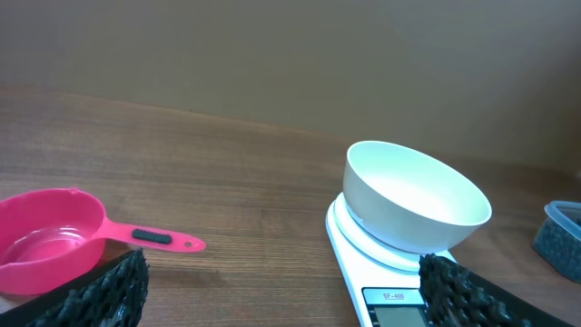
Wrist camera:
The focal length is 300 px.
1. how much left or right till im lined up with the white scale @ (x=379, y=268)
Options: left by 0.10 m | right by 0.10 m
right by 0.10 m
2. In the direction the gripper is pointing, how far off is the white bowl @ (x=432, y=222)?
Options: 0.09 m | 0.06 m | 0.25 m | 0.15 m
0.15 m
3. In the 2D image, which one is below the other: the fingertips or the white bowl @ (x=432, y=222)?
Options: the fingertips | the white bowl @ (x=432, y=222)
the fingertips
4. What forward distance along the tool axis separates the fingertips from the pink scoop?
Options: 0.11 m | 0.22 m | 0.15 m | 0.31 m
0.15 m
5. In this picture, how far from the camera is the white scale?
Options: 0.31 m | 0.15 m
0.31 m
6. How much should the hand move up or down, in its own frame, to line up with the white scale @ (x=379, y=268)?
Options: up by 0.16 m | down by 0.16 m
down by 0.16 m
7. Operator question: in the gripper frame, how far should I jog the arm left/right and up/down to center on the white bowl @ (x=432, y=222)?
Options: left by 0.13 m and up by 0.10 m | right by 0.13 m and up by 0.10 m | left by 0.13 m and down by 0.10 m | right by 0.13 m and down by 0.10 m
right by 0.13 m and down by 0.10 m
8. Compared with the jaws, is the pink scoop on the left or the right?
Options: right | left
left
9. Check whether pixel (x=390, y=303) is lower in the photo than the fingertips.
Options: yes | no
yes
